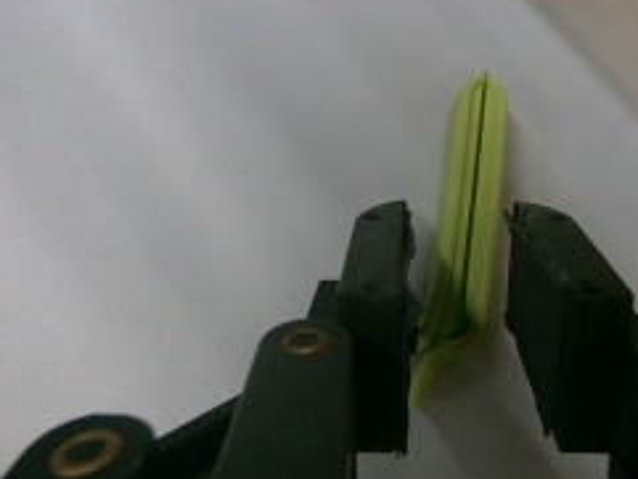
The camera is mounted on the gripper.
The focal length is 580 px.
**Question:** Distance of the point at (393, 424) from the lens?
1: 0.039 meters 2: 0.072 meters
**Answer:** 2

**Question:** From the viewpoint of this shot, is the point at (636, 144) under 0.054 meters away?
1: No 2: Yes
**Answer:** 1

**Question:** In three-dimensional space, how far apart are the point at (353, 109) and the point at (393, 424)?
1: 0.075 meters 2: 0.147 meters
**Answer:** 1

